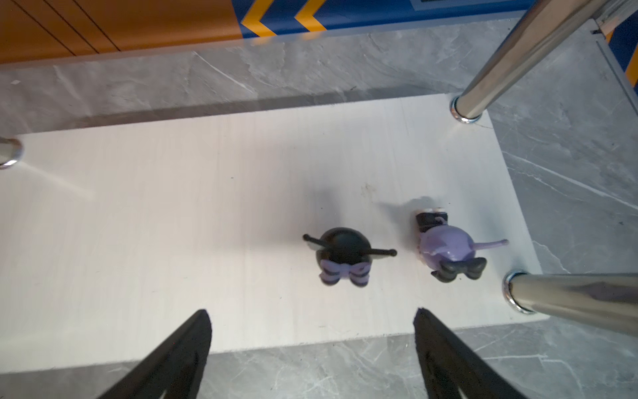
**Question:** Estimate how far the black-purple figurine @ (448,248) sits to the left or right of the gripper tips. Give it in centimeters. Answer in a sentence.
**Answer:** Compared with the fingertips, the black-purple figurine @ (448,248) sits off to the side by 9.2 centimeters to the right.

**Question:** Compute the distance along the gripper's forward axis from the finger tips to the black-purple figurine @ (448,248). Give it in centimeters. Answer in a sentence.
**Answer:** The remaining forward travel before the fingers are even with the black-purple figurine @ (448,248) is 5.9 centimeters.

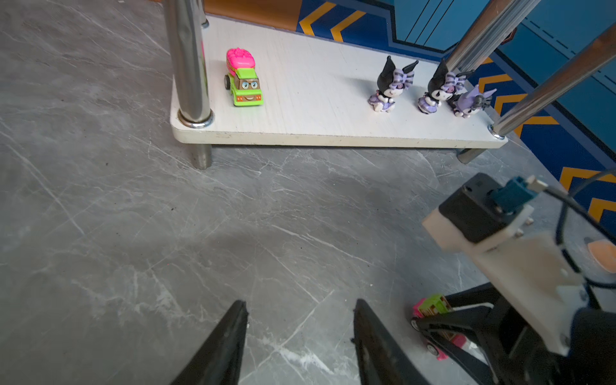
**Question:** Estimate how far the black-purple figurine @ (394,81) sits to the left or right of the gripper tips. Give it in centimeters. Answer in a sentence.
**Answer:** Compared with the fingertips, the black-purple figurine @ (394,81) sits off to the side by 11.1 centimeters to the right.

**Question:** Compute the distance along the gripper's forward axis from the finger tips to the black-purple figurine @ (394,81). Give it in centimeters. Answer in a sentence.
**Answer:** The remaining forward travel before the fingers are even with the black-purple figurine @ (394,81) is 21.9 centimeters.

